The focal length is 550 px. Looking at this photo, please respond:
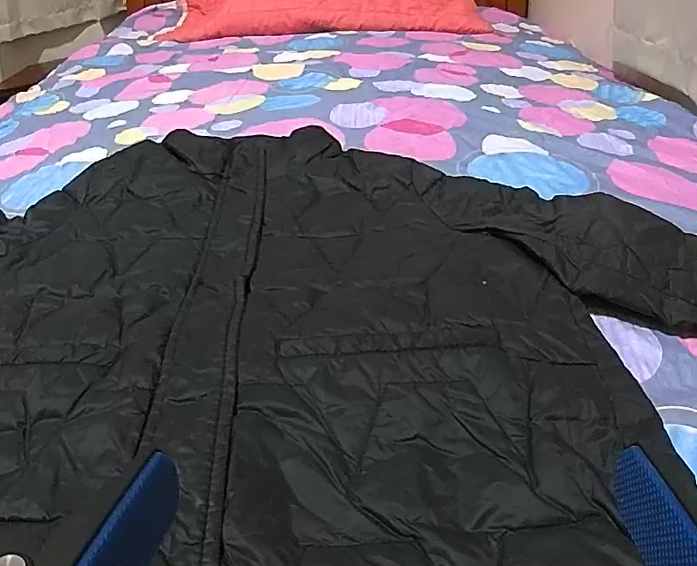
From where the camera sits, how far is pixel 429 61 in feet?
3.473

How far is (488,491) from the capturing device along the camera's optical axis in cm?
25.2

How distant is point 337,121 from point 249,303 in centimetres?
43.6

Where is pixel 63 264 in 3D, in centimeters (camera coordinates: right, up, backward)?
(-24.7, 1.8, -42.0)

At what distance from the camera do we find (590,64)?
1136mm

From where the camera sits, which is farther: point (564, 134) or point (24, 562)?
point (564, 134)

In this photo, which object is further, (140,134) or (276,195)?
(140,134)

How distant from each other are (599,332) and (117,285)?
0.365 m

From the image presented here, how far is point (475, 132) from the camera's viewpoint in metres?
0.697

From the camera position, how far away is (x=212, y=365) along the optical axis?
1.048ft

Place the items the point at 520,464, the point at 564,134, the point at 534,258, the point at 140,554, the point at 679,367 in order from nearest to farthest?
the point at 140,554 < the point at 520,464 < the point at 679,367 < the point at 534,258 < the point at 564,134

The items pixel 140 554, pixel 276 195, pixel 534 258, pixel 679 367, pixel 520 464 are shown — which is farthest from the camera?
pixel 276 195

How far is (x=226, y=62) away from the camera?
1123 millimetres

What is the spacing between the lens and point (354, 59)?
105.8 cm

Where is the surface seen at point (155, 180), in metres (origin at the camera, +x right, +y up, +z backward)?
(-0.200, 0.106, -0.529)

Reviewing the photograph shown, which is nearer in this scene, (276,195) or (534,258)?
(534,258)

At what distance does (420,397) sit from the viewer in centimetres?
30.2

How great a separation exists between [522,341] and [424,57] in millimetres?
936

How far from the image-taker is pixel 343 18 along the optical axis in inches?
53.99

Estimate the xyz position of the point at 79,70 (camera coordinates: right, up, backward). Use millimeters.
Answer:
(-709, 553, -1210)

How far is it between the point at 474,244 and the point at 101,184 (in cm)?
38.5

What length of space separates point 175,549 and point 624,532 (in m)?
0.213

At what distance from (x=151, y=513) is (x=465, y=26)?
151.2cm
